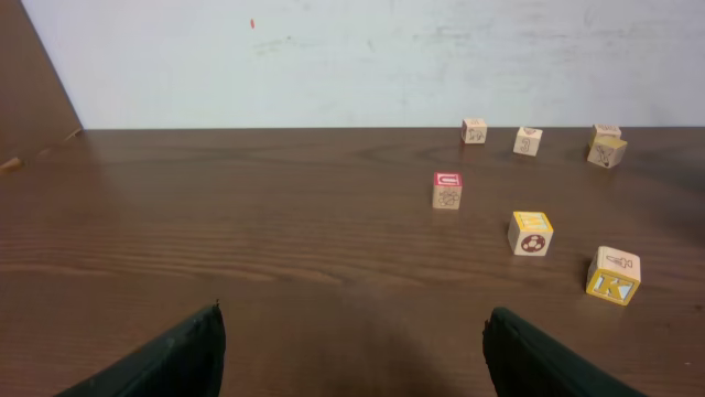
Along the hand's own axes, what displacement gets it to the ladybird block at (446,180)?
10.1 centimetres right; 8.4 centimetres down; 29.6 centimetres forward
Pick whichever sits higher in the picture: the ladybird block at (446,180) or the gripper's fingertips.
The ladybird block at (446,180)
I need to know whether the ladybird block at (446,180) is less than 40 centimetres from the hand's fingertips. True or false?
True
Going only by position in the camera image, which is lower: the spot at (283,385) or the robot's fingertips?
The spot at (283,385)
